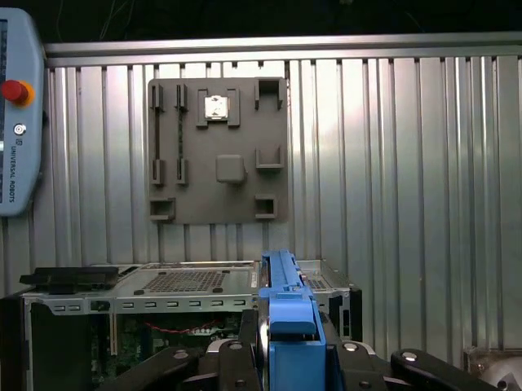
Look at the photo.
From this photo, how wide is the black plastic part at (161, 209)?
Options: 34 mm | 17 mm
34 mm
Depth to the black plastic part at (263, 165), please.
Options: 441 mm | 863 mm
441 mm
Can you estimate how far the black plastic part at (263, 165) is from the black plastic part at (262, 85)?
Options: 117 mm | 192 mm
117 mm
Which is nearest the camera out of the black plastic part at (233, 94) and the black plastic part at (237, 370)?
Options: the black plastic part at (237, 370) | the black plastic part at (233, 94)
the black plastic part at (237, 370)
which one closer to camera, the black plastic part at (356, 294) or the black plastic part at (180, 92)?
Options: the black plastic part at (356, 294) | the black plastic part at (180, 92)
the black plastic part at (356, 294)
